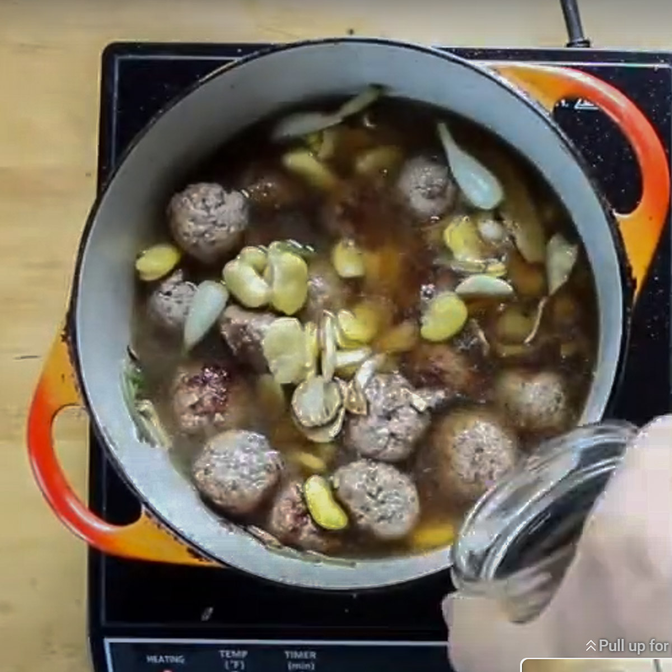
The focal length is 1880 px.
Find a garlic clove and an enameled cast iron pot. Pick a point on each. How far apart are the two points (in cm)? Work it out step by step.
Garlic clove: pixel (471, 174), depth ~ 88.9 cm
Enameled cast iron pot: pixel (225, 118), depth ~ 89.5 cm
Gap in the image plane ~ 11.9 cm
Depth gap = 89.5 - 88.9 = 0.6 cm
Distance = sqrt(gap in the image plane**2 + depth gap**2) = sqrt(11.9**2 + 0.6**2) = 11.9 cm
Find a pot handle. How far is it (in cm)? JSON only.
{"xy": [66, 497], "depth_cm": 84.1}
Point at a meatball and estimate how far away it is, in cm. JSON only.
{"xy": [390, 419], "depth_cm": 87.2}
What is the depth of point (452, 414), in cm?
88.6
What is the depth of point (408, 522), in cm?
87.2
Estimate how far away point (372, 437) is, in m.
0.873
